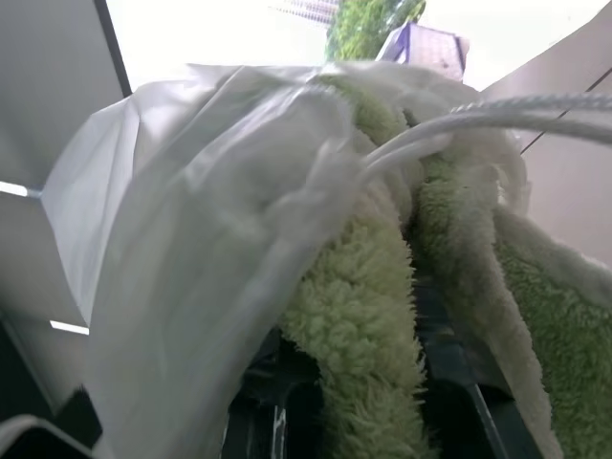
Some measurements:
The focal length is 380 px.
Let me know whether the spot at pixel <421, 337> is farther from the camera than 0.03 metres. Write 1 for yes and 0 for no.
1
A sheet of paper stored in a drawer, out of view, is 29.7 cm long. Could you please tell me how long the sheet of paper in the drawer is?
The sheet of paper is 29.7 cm long.
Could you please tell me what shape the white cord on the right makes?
The white cord makes a curved, arching line.
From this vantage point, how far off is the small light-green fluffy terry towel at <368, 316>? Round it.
0.06 metres
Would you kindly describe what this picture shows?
A fluffy green cloth and a crinkled white plastic bag with white cord are seen close up above the dark fingers of a gripper.
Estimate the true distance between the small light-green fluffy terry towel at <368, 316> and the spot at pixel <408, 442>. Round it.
0.02 metres
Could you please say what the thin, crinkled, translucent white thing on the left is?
It looks like a plastic bag.
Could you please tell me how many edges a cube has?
A cube has 12 edges.
